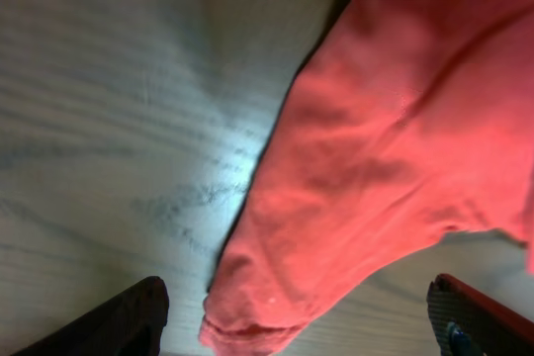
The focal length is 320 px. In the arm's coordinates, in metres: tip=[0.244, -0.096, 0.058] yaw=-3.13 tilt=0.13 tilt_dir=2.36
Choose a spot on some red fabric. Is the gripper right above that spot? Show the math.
Red fabric: pixel (442, 136)
Spot straight below the gripper: (284, 173)
Gap right in the image: about 0.074 m
Gap up in the image: about 0.018 m
Image right, in the arm's axes = (cos(yaw), sin(yaw)) = (cos(-3.13), sin(-3.13)) = (-1.000, -0.012)
Image up, in the arm's axes = (-sin(yaw), cos(yaw)) = (0.012, -1.000)
Move = gap right * image right + gap up * image up = 0.074 * (-1.000, -0.012) + 0.018 * (0.012, -1.000) = (-0.074, -0.019) m
New position = tip + move = (0.244, -0.096) + (-0.074, -0.019) = (0.170, -0.115) m
Distance to move = sqrt((-0.074)^2 + (-0.019)^2) = 0.076 m
Lined up (within 0.02 m)? 0.076 >= 0.02, so no
